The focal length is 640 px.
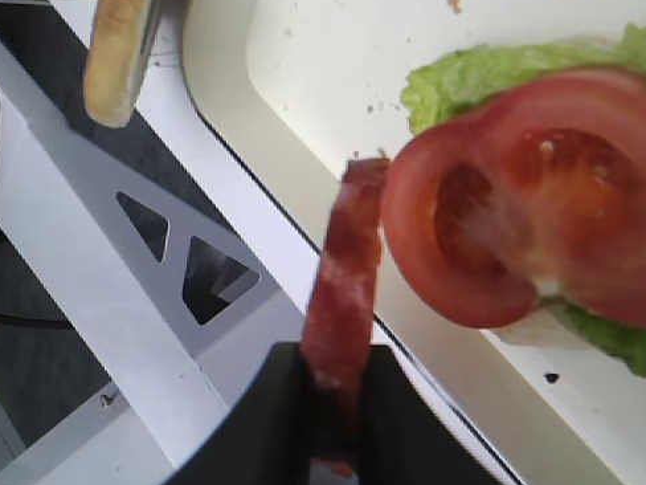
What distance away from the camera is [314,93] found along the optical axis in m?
0.241

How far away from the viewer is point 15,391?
2.790 metres

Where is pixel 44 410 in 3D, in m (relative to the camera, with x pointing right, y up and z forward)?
(-1.087, -0.652, 2.594)

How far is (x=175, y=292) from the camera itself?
1.544 feet

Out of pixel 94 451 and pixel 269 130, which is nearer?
pixel 269 130

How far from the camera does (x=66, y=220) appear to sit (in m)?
0.415

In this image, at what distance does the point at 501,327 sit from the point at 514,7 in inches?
3.67

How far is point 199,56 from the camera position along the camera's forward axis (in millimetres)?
249

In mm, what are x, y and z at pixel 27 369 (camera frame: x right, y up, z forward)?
(-1157, -493, 2594)

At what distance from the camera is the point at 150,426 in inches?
22.52

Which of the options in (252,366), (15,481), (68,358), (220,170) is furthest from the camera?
(68,358)

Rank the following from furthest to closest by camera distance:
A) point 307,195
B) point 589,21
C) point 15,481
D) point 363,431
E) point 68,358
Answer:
point 68,358 → point 15,481 → point 307,195 → point 589,21 → point 363,431

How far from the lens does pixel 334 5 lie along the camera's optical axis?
0.222 m

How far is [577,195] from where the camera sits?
0.479ft

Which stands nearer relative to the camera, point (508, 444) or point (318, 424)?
point (318, 424)

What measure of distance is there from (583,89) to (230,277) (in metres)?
0.428

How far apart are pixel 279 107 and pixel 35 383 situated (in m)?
2.643

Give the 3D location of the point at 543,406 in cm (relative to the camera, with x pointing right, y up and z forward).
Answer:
(7.1, -5.3, 21.1)

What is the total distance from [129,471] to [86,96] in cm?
42.4

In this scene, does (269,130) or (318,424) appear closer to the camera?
(318,424)

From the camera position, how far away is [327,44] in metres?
0.229

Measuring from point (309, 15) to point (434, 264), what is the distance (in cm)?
10.4

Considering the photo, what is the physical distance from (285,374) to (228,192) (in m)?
0.205
